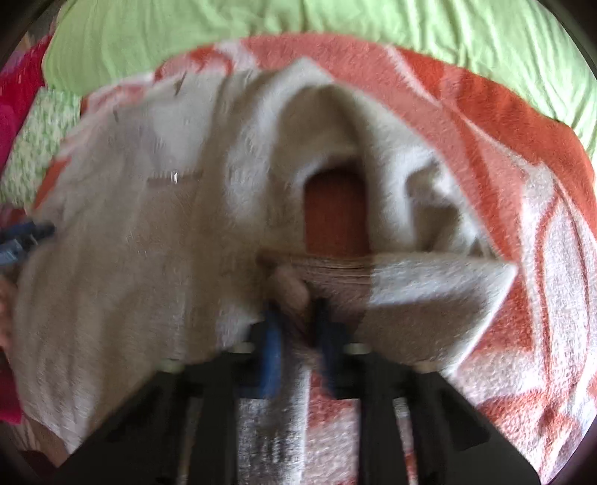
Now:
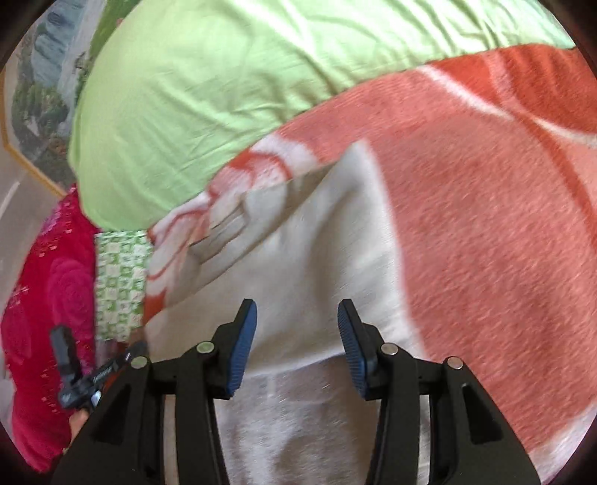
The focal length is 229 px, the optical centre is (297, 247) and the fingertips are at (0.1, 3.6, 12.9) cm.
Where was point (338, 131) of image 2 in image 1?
[288, 57]
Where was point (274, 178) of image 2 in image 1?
[217, 73]
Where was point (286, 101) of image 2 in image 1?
[264, 19]
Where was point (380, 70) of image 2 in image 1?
[351, 31]
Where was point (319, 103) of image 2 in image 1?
[287, 32]
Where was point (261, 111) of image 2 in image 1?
[241, 19]
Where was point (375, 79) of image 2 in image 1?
[342, 35]
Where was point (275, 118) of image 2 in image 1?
[247, 29]
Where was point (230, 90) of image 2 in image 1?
out of view
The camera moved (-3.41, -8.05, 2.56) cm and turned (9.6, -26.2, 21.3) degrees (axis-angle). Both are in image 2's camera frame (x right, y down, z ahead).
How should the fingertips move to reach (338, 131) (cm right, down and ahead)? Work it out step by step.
In image 1: (288, 57)
Lens distortion: too large to triangulate
Depth by eye ~ 25.3 cm
Right of the camera ~ 5.2 cm
Down from the camera ~ -14.3 cm
Offset = (right, down, depth) - fingertips = (5.2, -14.3, 25.3) - (0.1, 3.6, 12.9) = (5.1, -17.9, 12.4) cm
Is that point where the fingertips would close? no
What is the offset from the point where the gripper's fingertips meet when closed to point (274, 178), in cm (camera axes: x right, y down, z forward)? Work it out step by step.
In image 1: (217, 73)
Lens distortion: too large to triangulate
Depth by eye ~ 31.7 cm
Right of the camera ~ -3.3 cm
Down from the camera ~ -9.8 cm
Offset = (right, down, depth) - fingertips = (-3.3, -9.8, 31.7) - (0.1, 3.6, 12.9) = (-3.4, -13.4, 18.8) cm
Is that point where the fingertips would close? no
